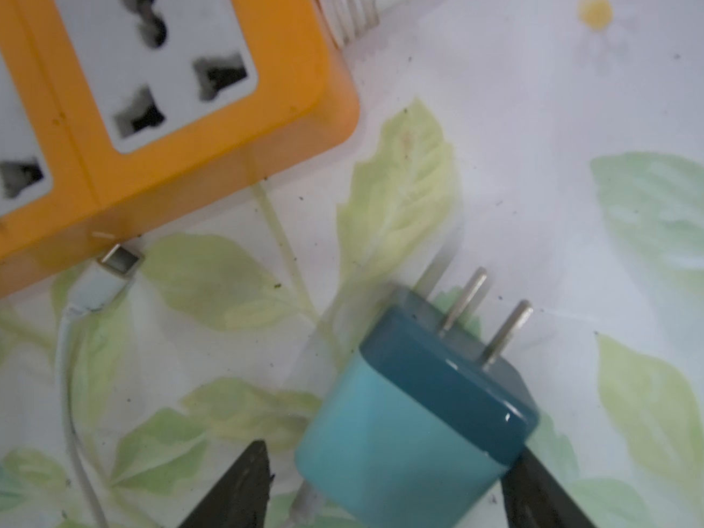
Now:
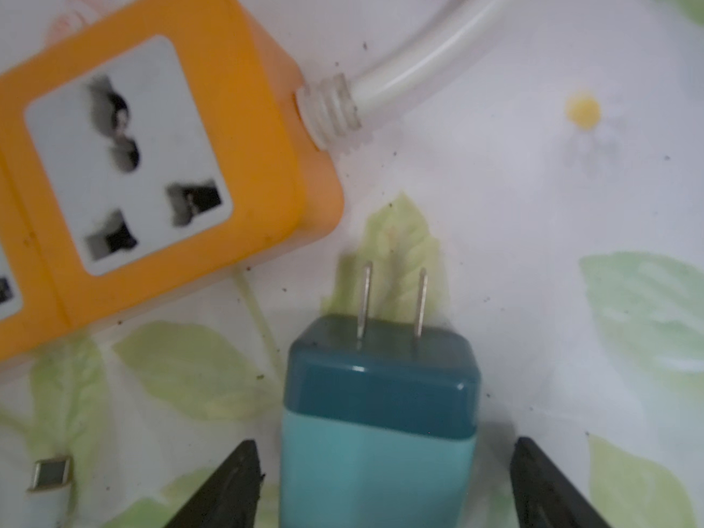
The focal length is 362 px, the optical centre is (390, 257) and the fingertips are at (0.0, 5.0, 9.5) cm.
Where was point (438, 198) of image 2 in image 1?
[451, 101]
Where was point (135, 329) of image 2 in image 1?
[156, 241]
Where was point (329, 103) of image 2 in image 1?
out of view
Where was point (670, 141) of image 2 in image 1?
[680, 39]
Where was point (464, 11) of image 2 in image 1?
out of view
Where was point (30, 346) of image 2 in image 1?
[60, 227]
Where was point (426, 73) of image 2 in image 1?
out of view
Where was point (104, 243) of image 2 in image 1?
[131, 127]
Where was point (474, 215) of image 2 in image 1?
[487, 119]
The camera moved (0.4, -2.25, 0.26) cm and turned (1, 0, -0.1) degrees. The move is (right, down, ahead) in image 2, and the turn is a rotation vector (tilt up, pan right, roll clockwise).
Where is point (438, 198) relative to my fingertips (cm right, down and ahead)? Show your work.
In image 1: (451, 101)
Lens distortion: small
With the camera's turn undone = (451, 101) rotated by (-1, 0, 0.1) degrees = (451, 109)
Shift in y = 109 - 198 = -89 px
Pixels from centre = 109 - 257 = -148 px
Depth = (focal length * move down - pixels from centre * move ahead) / shift = (362 * (-2.25) - (-148) * 0.26) / (-89) = (-814.5 - (-38.48)) / (-89) = -776.02 / (-89) = 8.7 cm
Right of the camera = (x - centre x) * depth / focal length = (438 - 390) * 8.7 / 362 = 1.2 cm
Down from the camera = (y - centre y) * depth / focal length = (198 - 257) * 8.7 / 362 = -1.4 cm
From the fingertips = (right, down, depth) - fingertips = (1.2, -1.4, 8.7) - (0.0, 5.0, 9.5) = (1.2, -6.4, -0.8) cm
Is that point where the fingertips would close? no
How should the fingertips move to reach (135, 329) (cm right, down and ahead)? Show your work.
In image 1: (156, 241)
Lens distortion: small
With the camera's turn undone = (156, 241) rotated by (-1, 0, 0.1) degrees = (156, 247)
Shift in y = 247 - 329 = -82 px
Pixels from centre = 247 - 257 = -10 px
Depth = (focal length * move down - pixels from centre * move ahead) / shift = (362 * (-2.25) - (-10) * 0.26) / (-82) = (-814.5 - (-2.6)) / (-82) = -811.9 / (-82) = 9.9 cm
Right of the camera ≈ -6.9 cm
Down from the camera ≈ 1.8 cm
From the fingertips = (right, down, depth) - fingertips = (-6.9, 1.8, 9.9) - (0.0, 5.0, 9.5) = (-6.9, -3.2, 0.4) cm
Is that point where the fingertips would close? no
